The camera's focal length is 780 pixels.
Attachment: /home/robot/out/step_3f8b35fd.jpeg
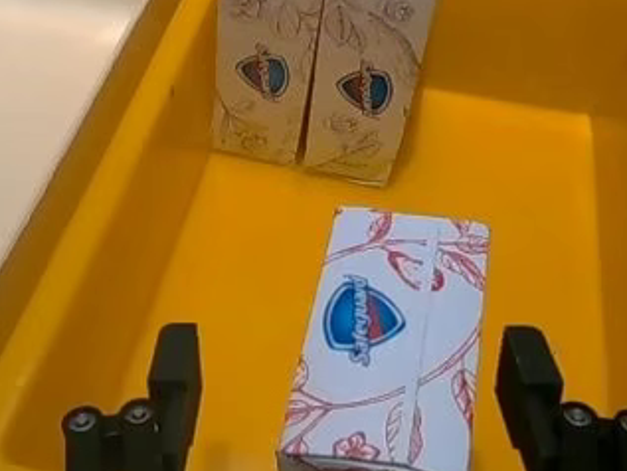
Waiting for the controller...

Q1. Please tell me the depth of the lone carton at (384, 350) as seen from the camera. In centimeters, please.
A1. 15.3

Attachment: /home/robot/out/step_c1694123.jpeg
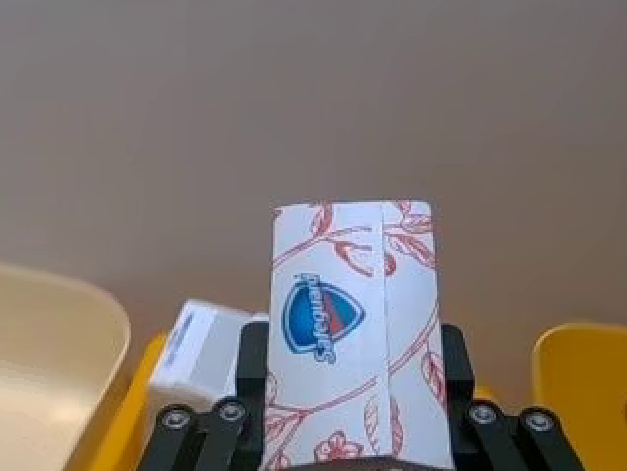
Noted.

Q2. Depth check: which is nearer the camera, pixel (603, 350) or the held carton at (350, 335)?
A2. held carton at (350, 335)

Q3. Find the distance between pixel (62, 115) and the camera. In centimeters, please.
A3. 38.0

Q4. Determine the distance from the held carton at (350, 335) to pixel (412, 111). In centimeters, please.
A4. 21.2

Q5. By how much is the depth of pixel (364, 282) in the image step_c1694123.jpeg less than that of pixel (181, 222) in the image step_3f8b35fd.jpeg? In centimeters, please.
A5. 13.2

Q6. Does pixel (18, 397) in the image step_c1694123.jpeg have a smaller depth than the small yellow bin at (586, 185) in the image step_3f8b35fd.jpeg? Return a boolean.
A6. false

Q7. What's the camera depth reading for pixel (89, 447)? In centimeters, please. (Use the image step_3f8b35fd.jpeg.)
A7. 14.3

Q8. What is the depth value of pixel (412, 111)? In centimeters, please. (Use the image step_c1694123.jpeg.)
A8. 34.7

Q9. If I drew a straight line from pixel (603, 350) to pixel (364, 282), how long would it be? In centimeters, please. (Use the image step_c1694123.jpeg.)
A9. 26.7

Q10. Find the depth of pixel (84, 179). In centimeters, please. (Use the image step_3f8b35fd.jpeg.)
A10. 21.8

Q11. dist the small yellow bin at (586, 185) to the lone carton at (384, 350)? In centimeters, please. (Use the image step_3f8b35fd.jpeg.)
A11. 19.7

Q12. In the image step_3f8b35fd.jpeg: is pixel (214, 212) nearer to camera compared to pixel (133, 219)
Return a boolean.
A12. false

